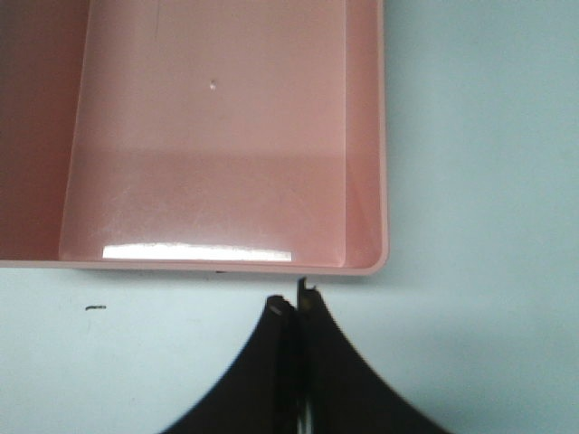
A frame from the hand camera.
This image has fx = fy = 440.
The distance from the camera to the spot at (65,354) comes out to 33.0 cm.
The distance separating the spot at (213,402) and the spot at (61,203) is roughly 32.2 cm.
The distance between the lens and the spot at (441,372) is 32.9 cm.
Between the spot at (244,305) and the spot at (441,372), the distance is 15.3 cm.
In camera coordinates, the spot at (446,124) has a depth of 37.3 cm.
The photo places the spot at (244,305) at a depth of 33.8 cm.
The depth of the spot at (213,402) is 6.9 cm.
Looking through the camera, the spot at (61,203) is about 34.6 cm away.
